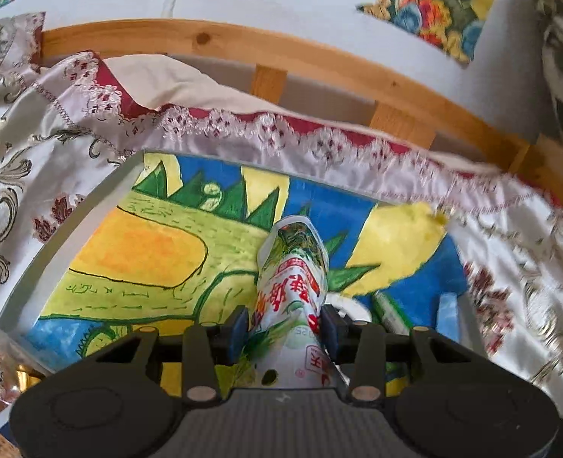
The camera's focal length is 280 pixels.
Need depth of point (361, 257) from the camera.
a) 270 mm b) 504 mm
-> a) 270 mm
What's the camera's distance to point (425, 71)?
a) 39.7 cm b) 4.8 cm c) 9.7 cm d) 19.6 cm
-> a) 39.7 cm
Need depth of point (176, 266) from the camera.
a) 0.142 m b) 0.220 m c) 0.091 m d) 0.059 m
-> b) 0.220 m
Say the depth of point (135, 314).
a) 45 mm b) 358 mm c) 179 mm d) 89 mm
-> c) 179 mm
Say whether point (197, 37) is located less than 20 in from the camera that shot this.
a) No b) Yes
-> b) Yes
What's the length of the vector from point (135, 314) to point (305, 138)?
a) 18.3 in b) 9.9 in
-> b) 9.9 in
